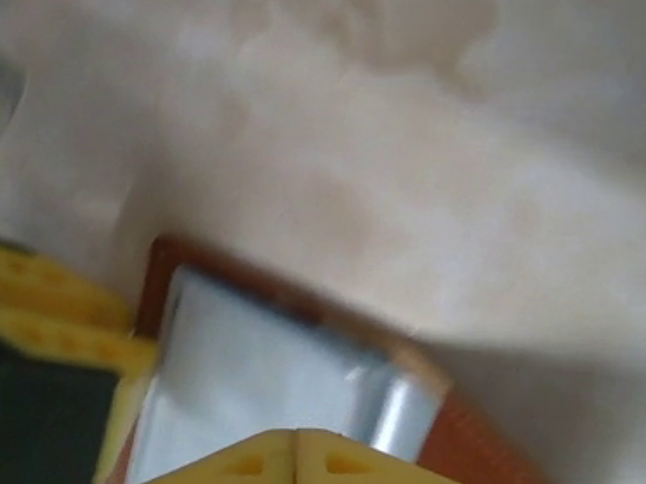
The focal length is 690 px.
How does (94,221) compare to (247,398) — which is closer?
(247,398)

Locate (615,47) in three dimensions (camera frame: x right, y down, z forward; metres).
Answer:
(0.063, -0.042, 0.147)

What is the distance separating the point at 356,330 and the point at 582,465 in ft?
0.206

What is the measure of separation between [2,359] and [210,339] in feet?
0.219

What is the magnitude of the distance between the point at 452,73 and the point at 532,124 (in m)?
0.022

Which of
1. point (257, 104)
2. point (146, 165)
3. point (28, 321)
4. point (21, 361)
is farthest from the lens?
point (146, 165)

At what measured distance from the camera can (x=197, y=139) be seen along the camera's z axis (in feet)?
0.649

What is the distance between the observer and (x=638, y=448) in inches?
6.29

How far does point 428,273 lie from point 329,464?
98mm

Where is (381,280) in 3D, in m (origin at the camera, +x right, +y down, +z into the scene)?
(0.015, 0.010, 0.180)

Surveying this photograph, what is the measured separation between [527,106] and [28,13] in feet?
0.535

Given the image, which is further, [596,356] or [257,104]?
[257,104]

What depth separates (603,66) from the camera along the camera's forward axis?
0.488 ft

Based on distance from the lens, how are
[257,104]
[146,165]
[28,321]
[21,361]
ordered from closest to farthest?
[21,361] → [28,321] → [257,104] → [146,165]

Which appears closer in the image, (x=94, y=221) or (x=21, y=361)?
(x=21, y=361)

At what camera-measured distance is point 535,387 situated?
0.168 m

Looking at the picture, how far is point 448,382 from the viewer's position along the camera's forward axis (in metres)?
0.177

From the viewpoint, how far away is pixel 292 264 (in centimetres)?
19.1

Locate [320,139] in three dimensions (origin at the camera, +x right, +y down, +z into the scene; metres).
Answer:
(-0.001, -0.027, 0.181)

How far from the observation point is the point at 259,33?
18.3 centimetres

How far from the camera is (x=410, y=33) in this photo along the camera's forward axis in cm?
16.5

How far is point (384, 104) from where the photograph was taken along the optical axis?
0.171 meters

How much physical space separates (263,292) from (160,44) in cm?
7.9
